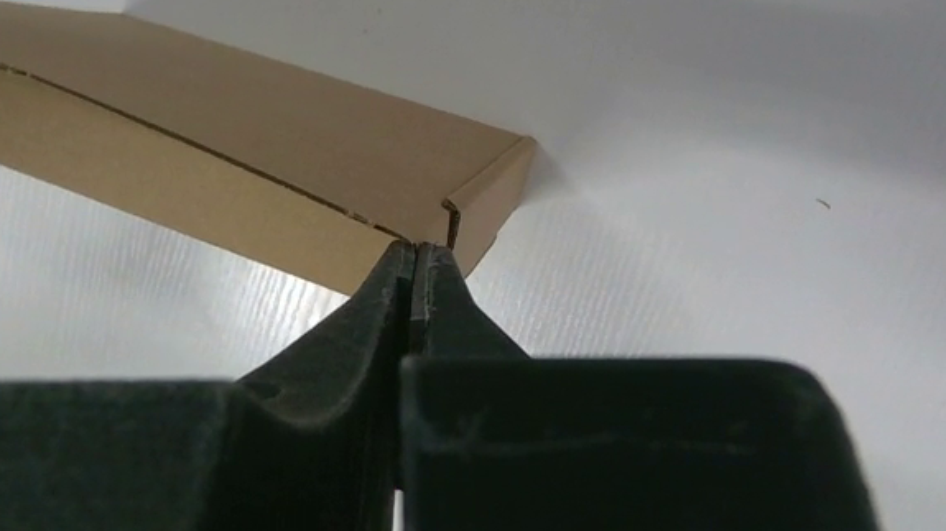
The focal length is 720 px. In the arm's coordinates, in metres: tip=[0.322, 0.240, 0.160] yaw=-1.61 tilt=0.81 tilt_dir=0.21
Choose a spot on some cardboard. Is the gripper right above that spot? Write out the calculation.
Cardboard: pixel (293, 166)
Spot straight below the gripper: (509, 199)
Offset right in the image ≈ -0.037 m
Offset up in the image ≈ 0.018 m
Image right, in the arm's axes = (cos(yaw), sin(yaw)) = (cos(-1.61), sin(-1.61)) = (-0.039, -0.999)
Image up, in the arm's axes = (-sin(yaw), cos(yaw)) = (0.999, -0.039)
Move = offset right × image right + offset up × image up = -0.037 × (-0.039, -0.999) + 0.018 × (0.999, -0.039) = (0.019, 0.036) m
New position = tip + move = (0.322, 0.240) + (0.019, 0.036) = (0.341, 0.276) m
Length of the move = √(0.019² + 0.036²) = 0.041 m
Lined up (within 0.02 m)? 0.041 ≥ 0.02, so no
